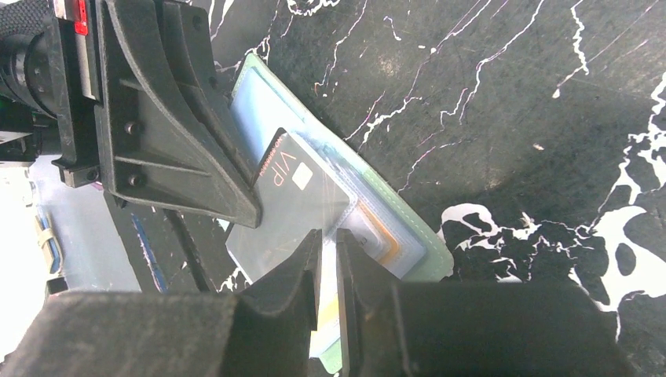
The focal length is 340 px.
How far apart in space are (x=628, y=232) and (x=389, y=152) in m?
0.088

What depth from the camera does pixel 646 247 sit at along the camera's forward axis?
0.101 m

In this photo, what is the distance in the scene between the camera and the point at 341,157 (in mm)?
167

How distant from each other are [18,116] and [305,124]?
0.693 ft

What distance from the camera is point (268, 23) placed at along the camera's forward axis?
19.4 centimetres

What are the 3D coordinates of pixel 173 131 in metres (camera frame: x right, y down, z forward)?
(-0.080, -0.030, 0.170)

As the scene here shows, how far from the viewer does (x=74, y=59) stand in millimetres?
158

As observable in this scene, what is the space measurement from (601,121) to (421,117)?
0.060 metres

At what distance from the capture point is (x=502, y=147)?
123 mm

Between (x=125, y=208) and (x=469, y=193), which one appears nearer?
(x=469, y=193)

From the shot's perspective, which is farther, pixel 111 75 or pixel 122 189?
pixel 122 189

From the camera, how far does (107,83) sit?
0.508ft

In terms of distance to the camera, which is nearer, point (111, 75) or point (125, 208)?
point (111, 75)

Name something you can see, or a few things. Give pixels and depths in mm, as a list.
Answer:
- dark grey credit card [294, 177]: 166 mm

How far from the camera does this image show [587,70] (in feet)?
0.343

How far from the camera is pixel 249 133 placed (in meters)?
0.200

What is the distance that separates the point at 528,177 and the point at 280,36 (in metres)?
0.146

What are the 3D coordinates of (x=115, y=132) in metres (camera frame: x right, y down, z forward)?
(-0.107, -0.029, 0.165)
